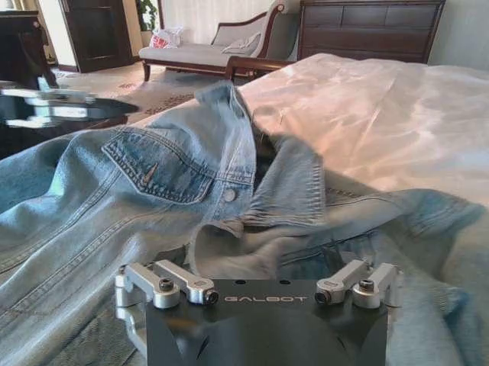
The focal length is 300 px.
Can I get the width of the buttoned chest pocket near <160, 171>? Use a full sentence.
To grasp the buttoned chest pocket near <160, 171>, the gripper must open about 8.3cm.
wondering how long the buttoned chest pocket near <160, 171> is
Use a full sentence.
Measured along its longest side, the buttoned chest pocket near <160, 171> is about 14.1cm.
